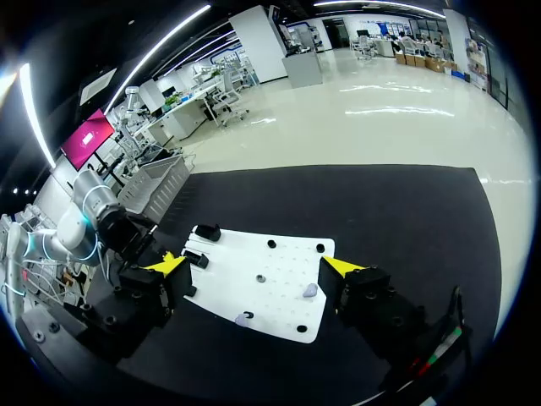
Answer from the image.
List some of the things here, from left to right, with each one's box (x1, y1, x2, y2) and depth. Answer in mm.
1. gray plastic crate: [118, 156, 189, 224], 498 mm
2. gray cabinet: [162, 101, 205, 140], 3329 mm
3. green potted plant: [165, 96, 178, 106], 3459 mm
4. black plastic clip: [183, 250, 209, 269], 288 mm
5. white perforated board: [185, 229, 335, 343], 256 mm
6. black plastic clip: [194, 224, 221, 242], 328 mm
7. white office chair: [213, 70, 249, 127], 2894 mm

